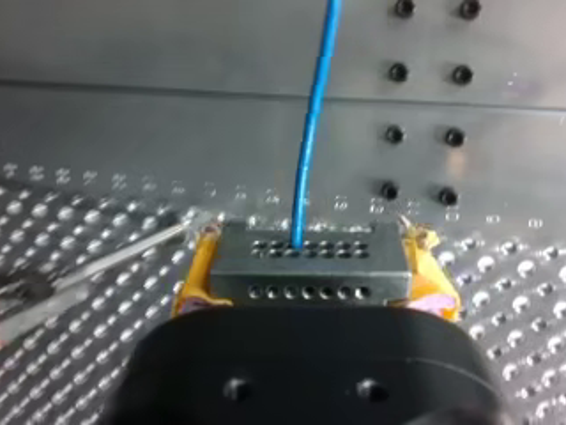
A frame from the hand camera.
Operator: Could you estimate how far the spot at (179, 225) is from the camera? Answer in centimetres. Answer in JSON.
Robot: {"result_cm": 32.2}
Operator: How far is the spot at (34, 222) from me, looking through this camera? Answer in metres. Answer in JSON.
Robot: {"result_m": 0.362}
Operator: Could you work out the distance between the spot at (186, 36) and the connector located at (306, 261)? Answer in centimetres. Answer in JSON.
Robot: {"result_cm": 22.3}
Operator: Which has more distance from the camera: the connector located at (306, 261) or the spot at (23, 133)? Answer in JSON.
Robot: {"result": "spot at (23, 133)"}
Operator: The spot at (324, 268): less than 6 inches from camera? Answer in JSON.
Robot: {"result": true}
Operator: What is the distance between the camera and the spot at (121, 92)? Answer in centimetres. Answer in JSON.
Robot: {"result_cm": 32.1}
